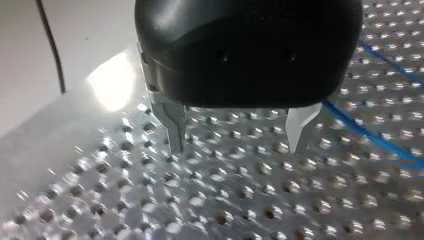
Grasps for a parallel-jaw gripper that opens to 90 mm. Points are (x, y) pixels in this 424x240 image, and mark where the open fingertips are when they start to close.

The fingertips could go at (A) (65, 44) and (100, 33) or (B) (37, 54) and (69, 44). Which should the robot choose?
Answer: B

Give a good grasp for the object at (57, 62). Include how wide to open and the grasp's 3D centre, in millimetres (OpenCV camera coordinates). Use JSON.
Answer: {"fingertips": [[35, 55], [72, 42]], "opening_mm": 32, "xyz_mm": [-144, -72, 272]}

